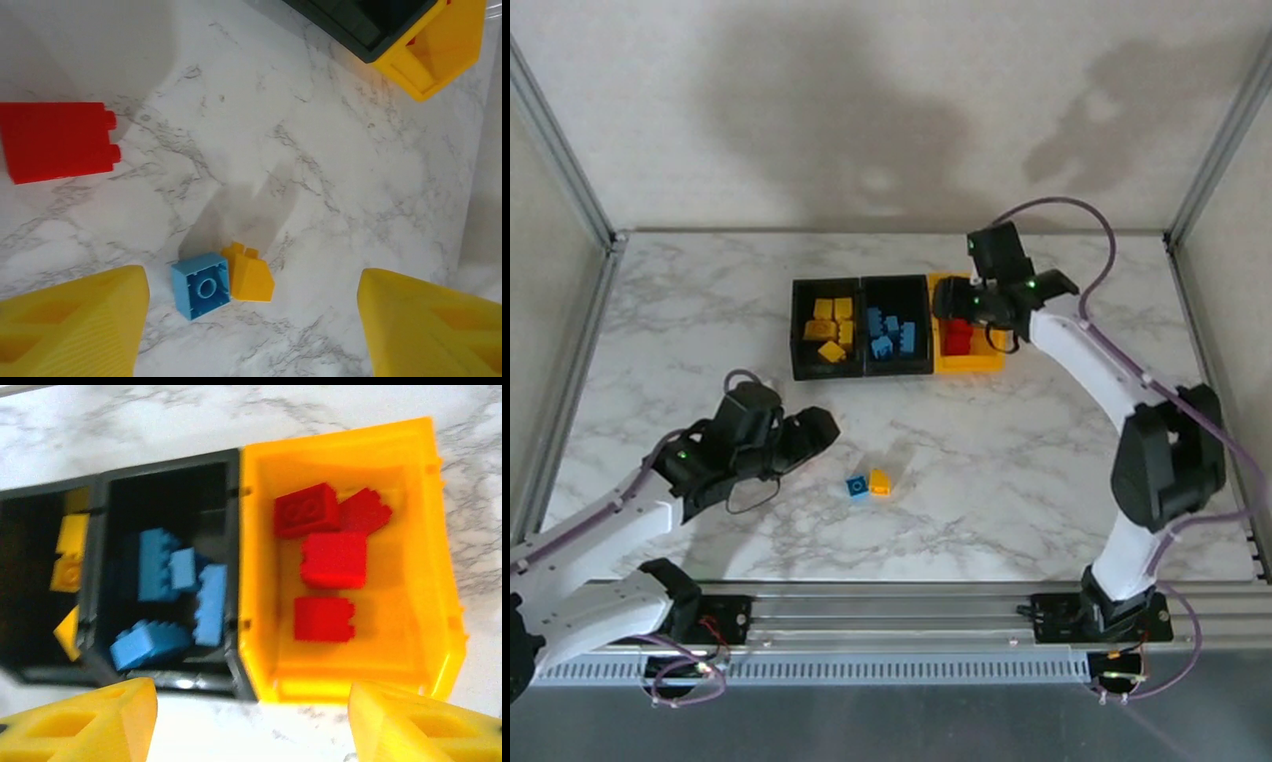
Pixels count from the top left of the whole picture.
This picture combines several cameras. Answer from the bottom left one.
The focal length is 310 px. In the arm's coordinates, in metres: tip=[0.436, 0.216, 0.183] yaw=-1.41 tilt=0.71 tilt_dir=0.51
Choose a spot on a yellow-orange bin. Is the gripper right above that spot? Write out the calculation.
Yellow-orange bin: at (416, 542)
Where the gripper would land: (308, 668)
Gap right in the picture ~ 0.076 m
Gap up in the picture ~ 0.082 m
Picture right, in the arm's axes = (cos(yaw), sin(yaw)) = (cos(-1.41), sin(-1.41)) = (0.160, -0.987)
Picture up, in the arm's axes = (-sin(yaw), cos(yaw)) = (0.987, 0.160)
Move = gap right * picture right + gap up * picture up = 0.076 * (0.160, -0.987) + 0.082 * (0.987, 0.160) = (0.093, -0.062) m
New position = tip + move = (0.436, 0.216) + (0.093, -0.062) = (0.529, 0.154) m
Length of the move = sqrt(0.093**2 + (-0.062)**2) = 0.112 m
Lined up (within 0.02 m)? 0.112 >= 0.02, so no
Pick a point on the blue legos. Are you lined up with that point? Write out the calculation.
Blue legos: at (157, 566)
Where the gripper would land: (308, 668)
Gap right in the picture ~ -0.127 m
Gap up in the picture ~ 0.083 m
Picture right, in the arm's axes = (cos(yaw), sin(yaw)) = (cos(-1.41), sin(-1.41)) = (0.160, -0.987)
Picture up, in the arm's axes = (-sin(yaw), cos(yaw)) = (0.987, 0.160)
Move = gap right * picture right + gap up * picture up = -0.127 * (0.160, -0.987) + 0.083 * (0.987, 0.160) = (0.062, 0.139) m
New position = tip + move = (0.436, 0.216) + (0.062, 0.139) = (0.498, 0.355) m
Length of the move = sqrt(0.062**2 + 0.139**2) = 0.152 m
Lined up (within 0.02 m)? 0.152 >= 0.02, so no
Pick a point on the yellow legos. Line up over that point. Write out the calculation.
Yellow legos: at (69, 533)
Where the gripper would land: (308, 668)
Gap right in the picture ~ -0.230 m
Gap up in the picture ~ 0.123 m
Picture right, in the arm's axes = (cos(yaw), sin(yaw)) = (cos(-1.41), sin(-1.41)) = (0.160, -0.987)
Picture up, in the arm's axes = (-sin(yaw), cos(yaw)) = (0.987, 0.160)
Move = gap right * picture right + gap up * picture up = -0.230 * (0.160, -0.987) + 0.123 * (0.987, 0.160) = (0.085, 0.247) m
New position = tip + move = (0.436, 0.216) + (0.085, 0.247) = (0.521, 0.463) m
Length of the move = sqrt(0.085**2 + 0.247**2) = 0.261 m
Lined up already (within 0.02 m)? 0.261 >= 0.02, so no
